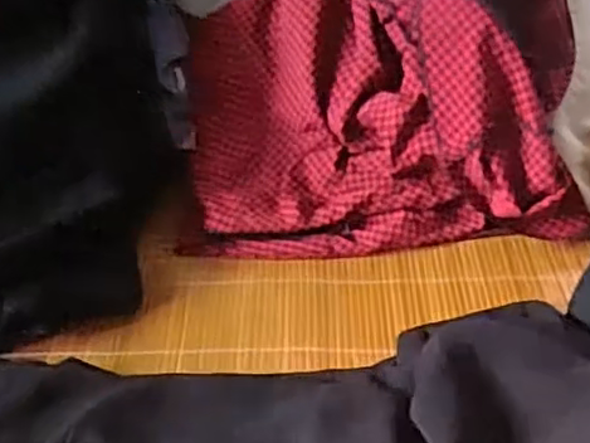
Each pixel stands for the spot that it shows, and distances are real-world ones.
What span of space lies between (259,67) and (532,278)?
0.902 ft

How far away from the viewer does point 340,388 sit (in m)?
0.470

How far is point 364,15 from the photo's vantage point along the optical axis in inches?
22.94

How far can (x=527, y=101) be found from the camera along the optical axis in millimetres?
513

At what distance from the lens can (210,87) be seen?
0.640m

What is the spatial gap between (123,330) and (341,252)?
16.8 cm

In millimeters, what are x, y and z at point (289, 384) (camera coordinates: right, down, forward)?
(-3, 100, 481)

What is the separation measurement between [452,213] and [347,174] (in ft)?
0.281

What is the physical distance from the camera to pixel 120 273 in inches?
22.70

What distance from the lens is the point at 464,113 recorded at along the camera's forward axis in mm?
519

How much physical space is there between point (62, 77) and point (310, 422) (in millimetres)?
304

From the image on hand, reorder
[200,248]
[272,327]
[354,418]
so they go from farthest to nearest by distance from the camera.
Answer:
[200,248] → [272,327] → [354,418]

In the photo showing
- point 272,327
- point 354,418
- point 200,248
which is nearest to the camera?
point 354,418

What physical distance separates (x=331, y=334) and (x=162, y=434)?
0.137 metres

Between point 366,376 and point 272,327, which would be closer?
point 366,376

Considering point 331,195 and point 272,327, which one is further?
point 331,195

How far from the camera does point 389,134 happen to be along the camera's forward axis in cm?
54.7

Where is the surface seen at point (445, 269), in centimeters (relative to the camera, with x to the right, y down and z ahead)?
(11.2, 3.6, 56.8)

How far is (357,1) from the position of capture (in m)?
0.592

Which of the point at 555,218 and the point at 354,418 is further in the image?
the point at 555,218

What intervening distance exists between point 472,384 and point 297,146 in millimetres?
265

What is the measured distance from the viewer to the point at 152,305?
0.566 meters

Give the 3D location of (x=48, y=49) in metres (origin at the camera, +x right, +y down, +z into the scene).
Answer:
(-0.178, -0.124, 0.557)
